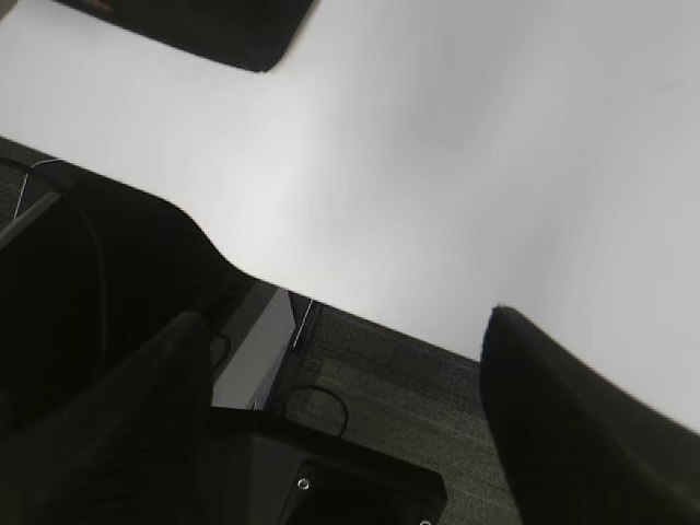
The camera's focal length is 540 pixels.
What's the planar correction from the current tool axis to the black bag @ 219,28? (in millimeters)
59 left, then 59 up
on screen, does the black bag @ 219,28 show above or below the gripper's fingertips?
above
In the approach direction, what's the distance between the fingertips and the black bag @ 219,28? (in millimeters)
186
